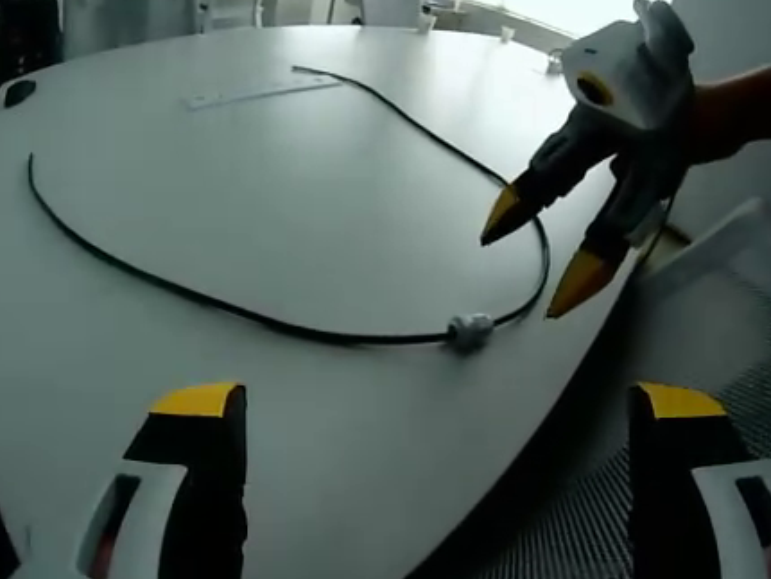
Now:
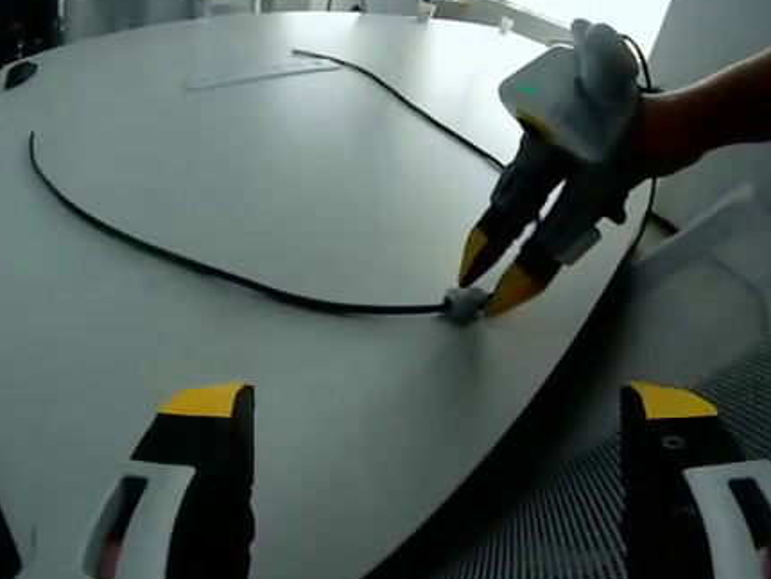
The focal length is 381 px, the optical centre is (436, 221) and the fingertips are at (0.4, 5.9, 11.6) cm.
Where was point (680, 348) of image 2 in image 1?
[691, 363]
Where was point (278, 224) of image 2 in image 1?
[277, 251]
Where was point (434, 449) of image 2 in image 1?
[440, 474]
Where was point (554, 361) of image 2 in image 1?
[563, 384]
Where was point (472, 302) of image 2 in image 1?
[476, 330]
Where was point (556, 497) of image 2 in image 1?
[567, 514]
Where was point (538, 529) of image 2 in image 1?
[549, 546]
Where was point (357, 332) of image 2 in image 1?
[358, 363]
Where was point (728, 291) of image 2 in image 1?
[739, 302]
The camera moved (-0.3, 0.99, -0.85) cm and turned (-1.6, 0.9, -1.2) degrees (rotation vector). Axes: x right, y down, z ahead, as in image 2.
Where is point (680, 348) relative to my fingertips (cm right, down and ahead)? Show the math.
Match in image 1: (691, 363)
Lens distortion: too large to triangulate
Depth by eye ≈ 23.7 cm
Right of the camera ≈ 18.7 cm
Down from the camera ≈ 9.8 cm
From the fingertips = (right, down, depth) − fingertips = (18.7, 9.8, 23.7) − (0.4, 5.9, 11.6) = (18.3, 3.9, 12.1) cm
Between the fingers? no
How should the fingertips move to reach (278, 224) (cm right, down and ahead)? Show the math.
Match in image 1: (277, 251)
Lens distortion: too large to triangulate
Depth by eye ≈ 29.7 cm
Right of the camera ≈ -13.1 cm
Down from the camera ≈ 0.3 cm
From the fingertips = (right, down, depth) − fingertips = (-13.1, 0.3, 29.7) − (0.4, 5.9, 11.6) = (-13.5, -5.6, 18.1) cm
Between the fingers? no
